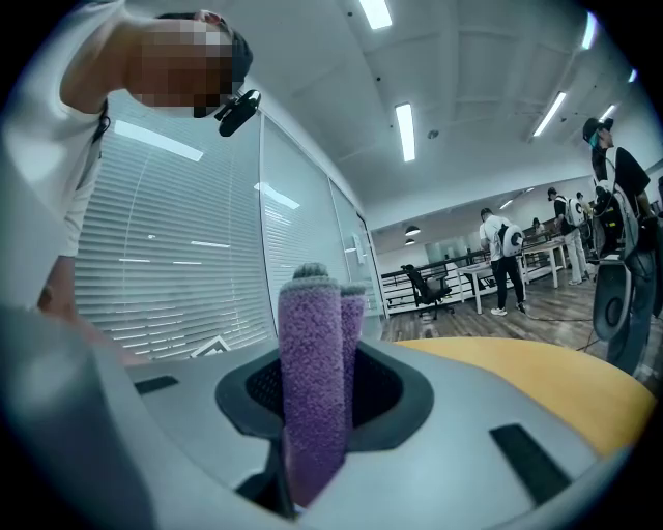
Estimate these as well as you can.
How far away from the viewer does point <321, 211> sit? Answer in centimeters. 140.3 centimeters
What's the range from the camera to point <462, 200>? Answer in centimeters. 269.9 centimeters
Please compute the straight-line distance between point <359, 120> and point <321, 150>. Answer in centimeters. 113.7 centimeters
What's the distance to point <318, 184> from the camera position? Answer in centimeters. 149.0 centimeters
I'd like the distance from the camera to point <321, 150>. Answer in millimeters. 1881 millimeters
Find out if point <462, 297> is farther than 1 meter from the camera yes
